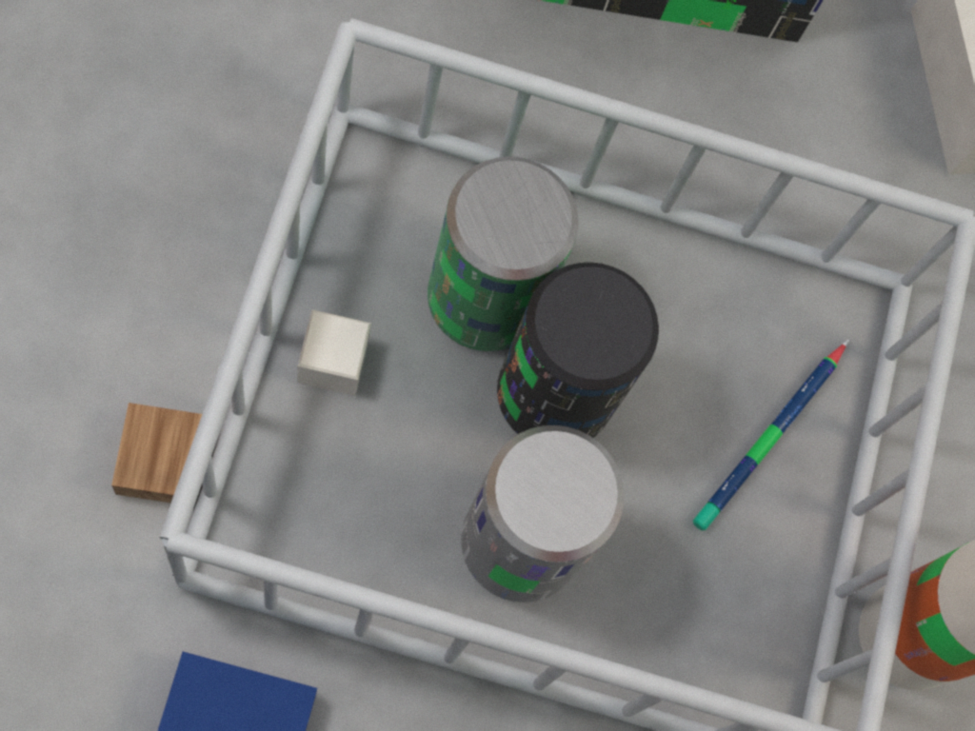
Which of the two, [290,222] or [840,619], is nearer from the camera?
[290,222]

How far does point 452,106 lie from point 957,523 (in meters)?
0.37

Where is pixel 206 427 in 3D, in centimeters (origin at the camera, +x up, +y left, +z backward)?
(-2.9, 13.2, -78.2)

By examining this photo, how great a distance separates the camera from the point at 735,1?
3.189 feet

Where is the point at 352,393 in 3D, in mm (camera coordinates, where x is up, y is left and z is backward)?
(-15, 73, -905)

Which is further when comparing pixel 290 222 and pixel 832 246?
pixel 832 246

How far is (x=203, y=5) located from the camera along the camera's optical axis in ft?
3.18

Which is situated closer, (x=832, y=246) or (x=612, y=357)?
(x=612, y=357)

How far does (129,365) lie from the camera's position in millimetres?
899

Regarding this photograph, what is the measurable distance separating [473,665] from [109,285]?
28.7 centimetres

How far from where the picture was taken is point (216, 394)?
2.585ft

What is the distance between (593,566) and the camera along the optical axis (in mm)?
896

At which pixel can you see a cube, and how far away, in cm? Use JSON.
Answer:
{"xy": [333, 352], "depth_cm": 88.1}

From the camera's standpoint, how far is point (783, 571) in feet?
2.98

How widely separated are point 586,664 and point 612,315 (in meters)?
0.17

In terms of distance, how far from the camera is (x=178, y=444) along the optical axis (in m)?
0.87

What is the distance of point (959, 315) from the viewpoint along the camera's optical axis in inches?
33.36

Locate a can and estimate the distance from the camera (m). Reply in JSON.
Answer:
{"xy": [577, 349], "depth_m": 0.802}

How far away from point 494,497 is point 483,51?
32.2 cm
